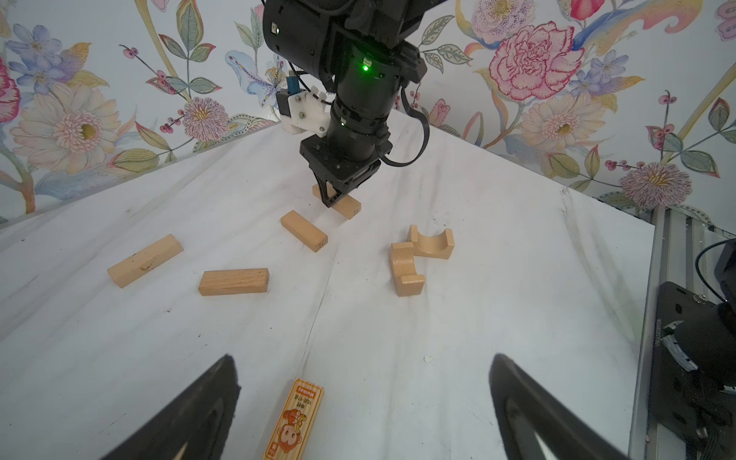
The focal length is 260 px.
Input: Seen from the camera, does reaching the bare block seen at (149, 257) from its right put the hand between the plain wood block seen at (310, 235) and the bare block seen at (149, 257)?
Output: Yes
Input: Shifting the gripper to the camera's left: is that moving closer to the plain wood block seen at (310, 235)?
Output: Yes
